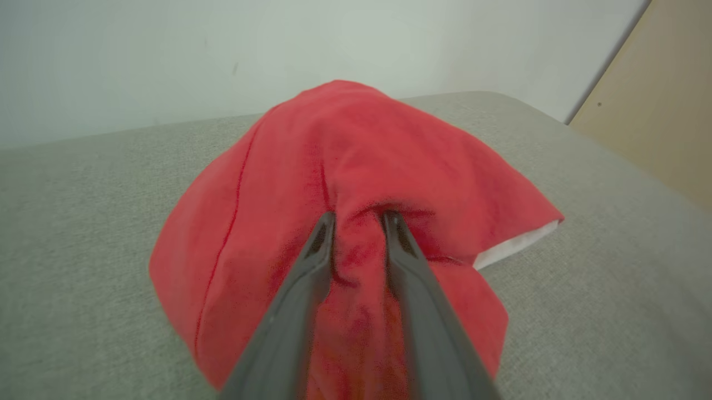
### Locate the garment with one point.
<389, 138>

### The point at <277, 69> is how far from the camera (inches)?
16.9

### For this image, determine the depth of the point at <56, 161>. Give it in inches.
7.4

